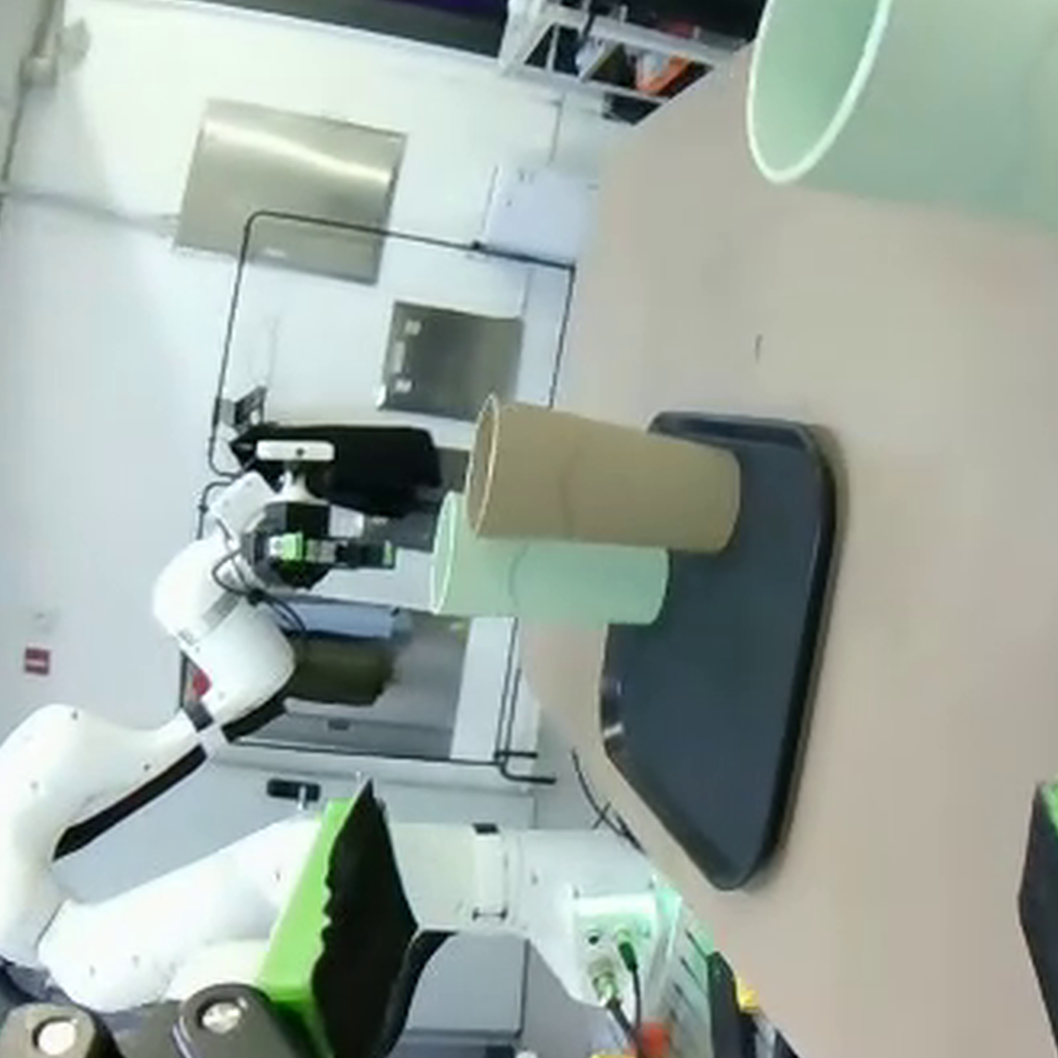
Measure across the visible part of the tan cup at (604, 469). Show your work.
Real size ≈ 6.8 cm
Endpoints: (599, 541), (608, 426)
Size in the image = √((608 − 599)² + (541 − 426)²) = 115 px
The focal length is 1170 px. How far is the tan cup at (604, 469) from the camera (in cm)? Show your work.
Distance from the camera = focal length × real size ÷ size in the image = 1170 × 6.8 ÷ 115 = 69.2 cm
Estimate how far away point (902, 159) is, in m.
0.278
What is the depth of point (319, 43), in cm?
427.8
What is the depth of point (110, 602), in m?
4.056
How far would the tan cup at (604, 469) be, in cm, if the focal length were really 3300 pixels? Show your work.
Distance from the camera = focal length × real size ÷ size in the image = 3300 × 6.8 ÷ 115 = 195.1 cm
